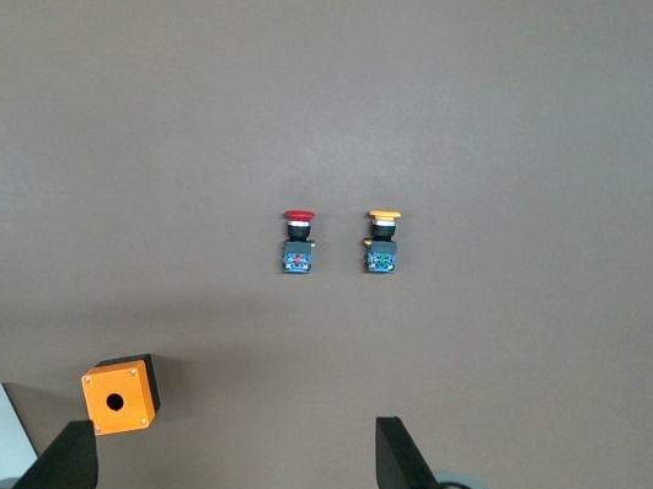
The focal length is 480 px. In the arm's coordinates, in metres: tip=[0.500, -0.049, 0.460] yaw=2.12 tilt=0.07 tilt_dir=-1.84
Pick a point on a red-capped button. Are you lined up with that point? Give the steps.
Red-capped button: pixel (295, 215)
Going straight down, the gripper lands at: (273, 276)
Gap right in the picture ≈ 0.030 m
Gap up in the picture ≈ 0.079 m
Picture right, in the arm's axes = (cos(yaw), sin(yaw)) = (cos(2.12), sin(2.12)) = (-0.522, 0.853)
Picture up, in the arm's axes = (-sin(yaw), cos(yaw)) = (-0.853, -0.522)
Move = gap right * picture right + gap up * picture up = 0.030 * (-0.522, 0.853) + 0.079 * (-0.853, -0.522) = (-0.083, -0.016) m
New position = tip + move = (0.500, -0.049) + (-0.083, -0.016) = (0.417, -0.065) m
Length of the move = sqrt((-0.083)^2 + (-0.016)^2) = 0.085 m
Lined up (within 0.02 m)? 0.085 >= 0.02, so no
